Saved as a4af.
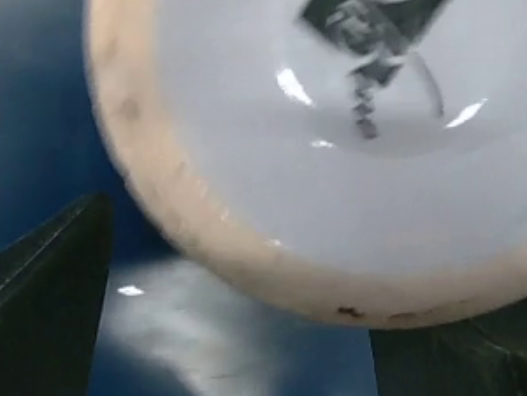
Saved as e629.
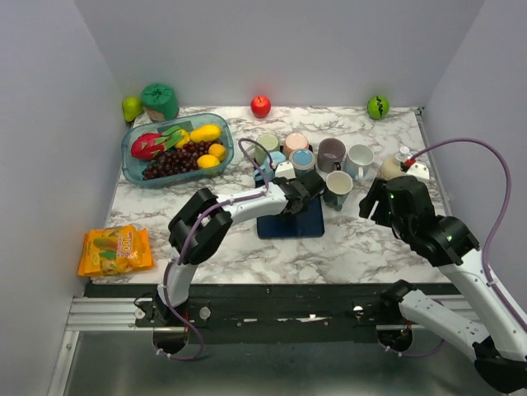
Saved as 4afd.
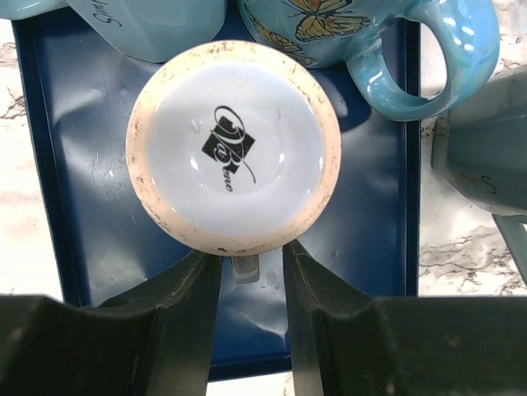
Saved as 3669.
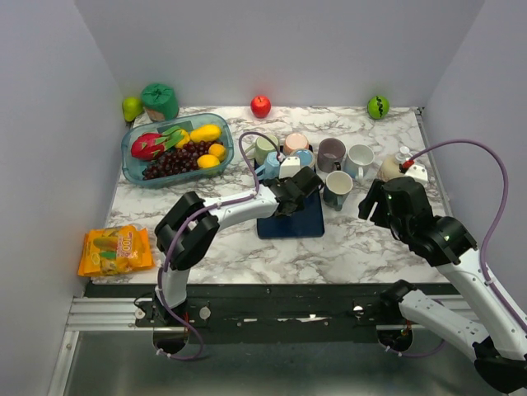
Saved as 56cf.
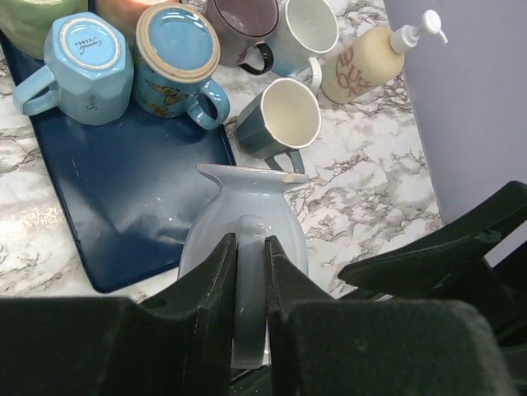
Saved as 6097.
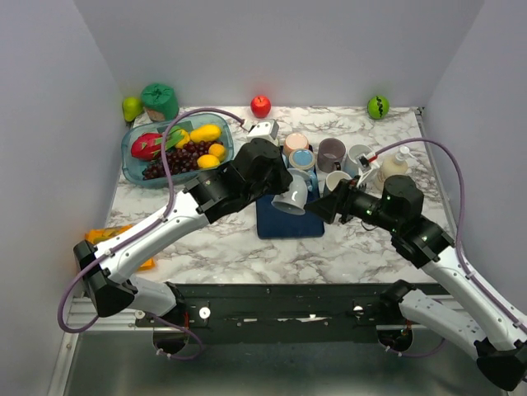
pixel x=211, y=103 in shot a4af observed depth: 7.6 centimeters
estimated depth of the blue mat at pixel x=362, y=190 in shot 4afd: 20.4 centimeters
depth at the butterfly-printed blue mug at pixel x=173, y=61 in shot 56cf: 31.4 centimeters
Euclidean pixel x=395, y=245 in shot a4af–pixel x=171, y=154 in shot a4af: 2.7 centimeters
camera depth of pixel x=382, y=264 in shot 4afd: 21.3 centimeters
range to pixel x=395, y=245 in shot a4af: 7.8 centimeters
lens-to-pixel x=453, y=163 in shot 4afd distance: 17.9 centimeters
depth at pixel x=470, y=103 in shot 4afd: 16.7 centimeters
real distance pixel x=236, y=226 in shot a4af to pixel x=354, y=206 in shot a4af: 1.3 centimeters
